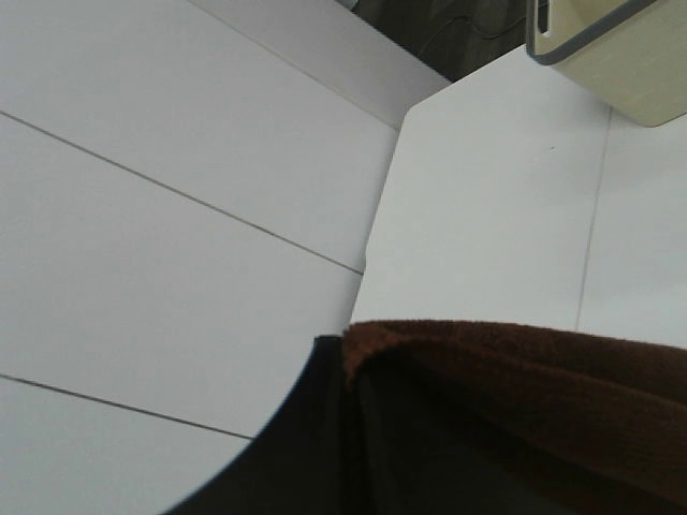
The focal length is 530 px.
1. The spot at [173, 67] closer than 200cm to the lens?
yep
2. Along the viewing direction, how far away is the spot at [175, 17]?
around 111.4cm
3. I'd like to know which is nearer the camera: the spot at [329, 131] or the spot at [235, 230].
the spot at [235, 230]
